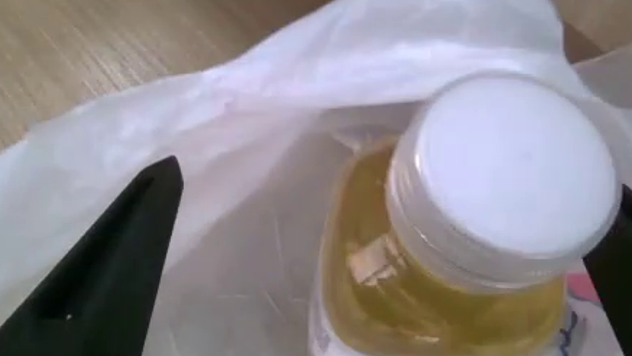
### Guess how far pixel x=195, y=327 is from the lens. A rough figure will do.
About 221 millimeters

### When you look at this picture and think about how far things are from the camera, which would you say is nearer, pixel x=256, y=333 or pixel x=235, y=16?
Pixel x=256, y=333

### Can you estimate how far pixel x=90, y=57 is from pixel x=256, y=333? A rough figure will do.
About 203 millimeters

